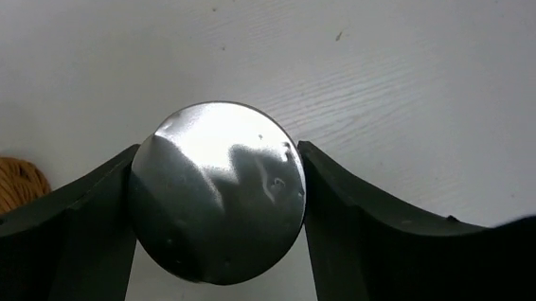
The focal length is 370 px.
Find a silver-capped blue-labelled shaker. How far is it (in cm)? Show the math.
Location: (217, 201)
Edges: (216, 102), (216, 283)
Apparent size = 283 - 102 = 181 px
Actual size ≈ 5.3 cm
Depth = focal length * actual size / apparent size = 370 * 5.3 / 181 = 10.8 cm
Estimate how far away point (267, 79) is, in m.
0.276
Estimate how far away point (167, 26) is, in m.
0.288
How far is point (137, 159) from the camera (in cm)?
11.7
